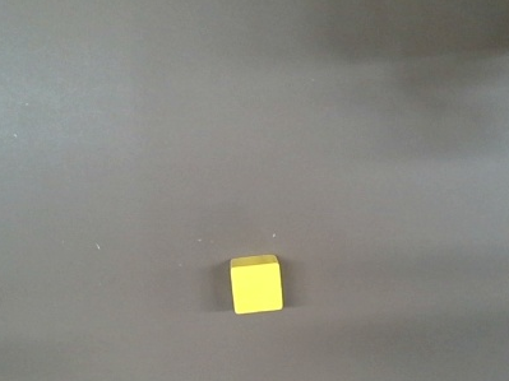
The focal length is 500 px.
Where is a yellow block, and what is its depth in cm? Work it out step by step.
Location: (255, 273)
Endpoints: (233, 286), (281, 282)
Size in pixels = √((281 - 233)² + (286 - 282)²) = 48 px
Actual size ≈ 4.9 cm
Depth = focal length × actual size / size in pixels = 500 × 4.9 / 48 = 51.0 cm
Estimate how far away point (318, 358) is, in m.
0.567
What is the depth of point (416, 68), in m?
0.505
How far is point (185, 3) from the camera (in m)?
0.494
